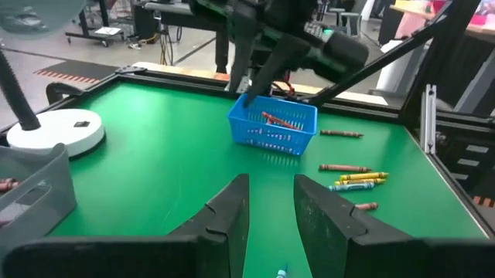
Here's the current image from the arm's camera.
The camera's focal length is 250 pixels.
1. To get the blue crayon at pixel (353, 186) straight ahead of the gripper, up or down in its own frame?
Down
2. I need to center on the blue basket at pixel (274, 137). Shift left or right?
Right
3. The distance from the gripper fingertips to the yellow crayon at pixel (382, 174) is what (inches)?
About 14.4 inches
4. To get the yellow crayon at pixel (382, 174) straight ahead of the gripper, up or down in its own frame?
Down
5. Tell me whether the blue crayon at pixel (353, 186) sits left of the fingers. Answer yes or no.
No
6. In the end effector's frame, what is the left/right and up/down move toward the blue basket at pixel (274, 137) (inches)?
Right by 1.2 inches, then down by 3.4 inches
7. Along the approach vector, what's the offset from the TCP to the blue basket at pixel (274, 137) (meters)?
About 0.310 meters
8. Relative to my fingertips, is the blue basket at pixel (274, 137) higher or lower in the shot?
Higher
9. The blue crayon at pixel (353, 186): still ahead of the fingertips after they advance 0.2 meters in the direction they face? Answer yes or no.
Yes
